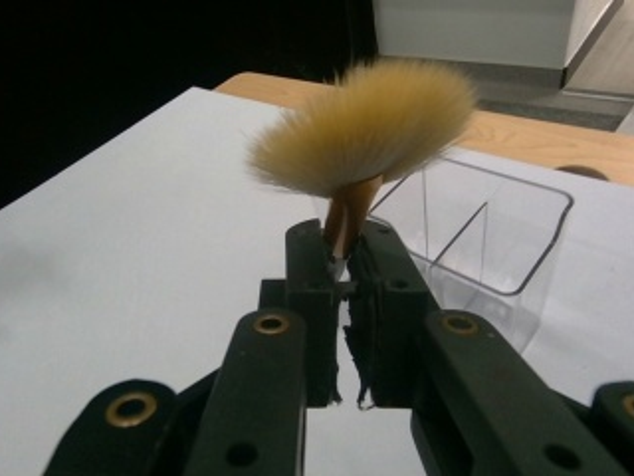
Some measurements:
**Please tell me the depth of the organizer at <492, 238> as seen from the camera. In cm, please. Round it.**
27

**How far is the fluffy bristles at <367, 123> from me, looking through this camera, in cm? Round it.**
8

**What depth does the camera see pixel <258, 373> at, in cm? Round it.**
6

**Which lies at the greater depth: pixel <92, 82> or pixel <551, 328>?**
pixel <92, 82>

